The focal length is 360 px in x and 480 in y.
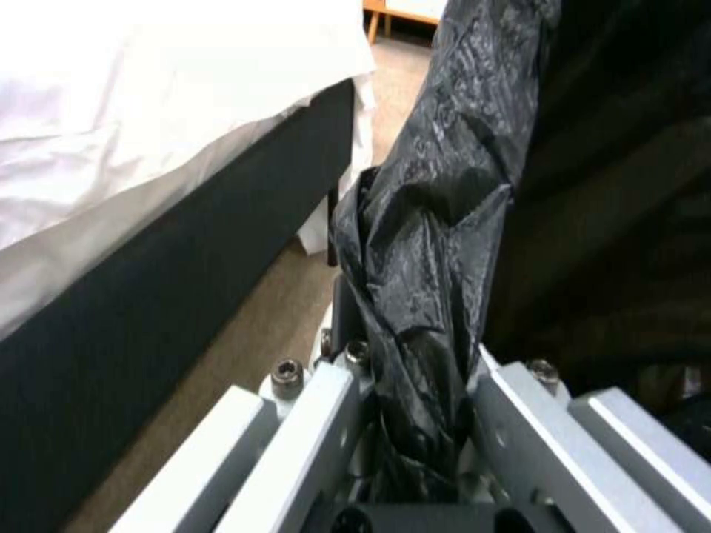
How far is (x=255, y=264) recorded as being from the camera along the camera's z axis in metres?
0.537

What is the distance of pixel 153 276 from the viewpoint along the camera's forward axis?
0.388 meters

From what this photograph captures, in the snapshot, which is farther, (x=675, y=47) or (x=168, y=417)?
(x=168, y=417)

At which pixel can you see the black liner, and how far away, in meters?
[422, 295], 0.094 meters

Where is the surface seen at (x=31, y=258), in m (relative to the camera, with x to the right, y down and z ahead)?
(-0.243, -0.002, 0.265)

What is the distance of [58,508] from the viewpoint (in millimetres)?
338

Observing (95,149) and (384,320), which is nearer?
(384,320)

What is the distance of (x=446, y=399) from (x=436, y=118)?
0.057 metres

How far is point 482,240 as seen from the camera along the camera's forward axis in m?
0.097

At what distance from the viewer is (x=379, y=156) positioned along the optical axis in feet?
4.002

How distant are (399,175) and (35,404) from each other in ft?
1.225

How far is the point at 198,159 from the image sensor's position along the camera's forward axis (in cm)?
38.6

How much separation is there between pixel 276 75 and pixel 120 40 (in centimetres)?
19.9

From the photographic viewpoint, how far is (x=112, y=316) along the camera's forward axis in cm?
35.5

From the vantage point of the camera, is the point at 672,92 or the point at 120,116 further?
the point at 120,116

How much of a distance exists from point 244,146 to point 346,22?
256 mm

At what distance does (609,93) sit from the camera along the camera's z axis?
0.148 meters

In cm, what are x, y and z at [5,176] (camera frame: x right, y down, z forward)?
(-22.9, -4.2, 23.2)
